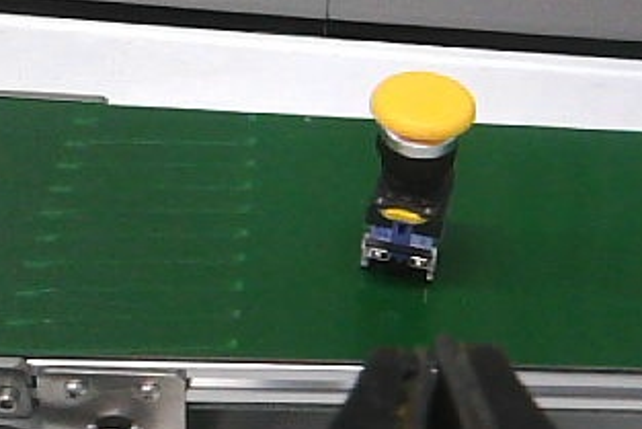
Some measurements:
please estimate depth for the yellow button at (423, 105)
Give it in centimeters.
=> Roughly 35.2 centimeters from the viewpoint.
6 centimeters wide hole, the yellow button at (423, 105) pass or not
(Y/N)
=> Y
